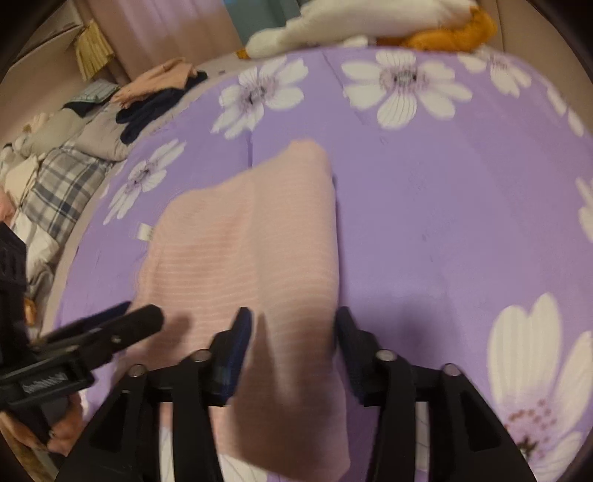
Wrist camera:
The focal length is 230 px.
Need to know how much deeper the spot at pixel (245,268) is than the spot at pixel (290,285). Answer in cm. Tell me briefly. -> by 2.8 cm
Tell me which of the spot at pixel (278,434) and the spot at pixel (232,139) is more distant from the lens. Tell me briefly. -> The spot at pixel (232,139), I'd say.
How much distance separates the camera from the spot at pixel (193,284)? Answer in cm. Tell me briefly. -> Looks like 16.6 cm.
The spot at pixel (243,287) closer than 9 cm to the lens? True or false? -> False.
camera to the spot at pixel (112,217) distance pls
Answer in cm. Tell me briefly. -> Looks like 38.0 cm.
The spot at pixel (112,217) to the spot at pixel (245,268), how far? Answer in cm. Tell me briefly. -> That's roughly 44.2 cm.
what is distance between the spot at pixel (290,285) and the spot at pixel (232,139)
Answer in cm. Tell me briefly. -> approx 34.2 cm
